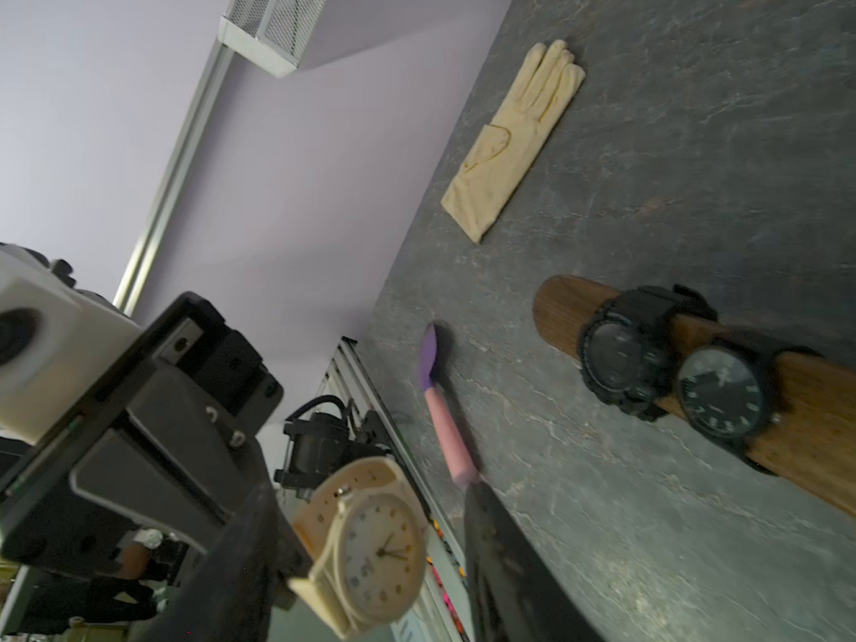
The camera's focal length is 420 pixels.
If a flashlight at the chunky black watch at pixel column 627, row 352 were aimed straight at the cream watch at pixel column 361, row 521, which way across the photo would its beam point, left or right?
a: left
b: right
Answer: a: left
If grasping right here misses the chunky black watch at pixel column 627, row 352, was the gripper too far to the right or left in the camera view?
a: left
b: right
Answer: a: left
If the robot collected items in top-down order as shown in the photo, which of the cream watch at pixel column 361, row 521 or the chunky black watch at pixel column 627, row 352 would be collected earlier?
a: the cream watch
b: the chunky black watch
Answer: b: the chunky black watch
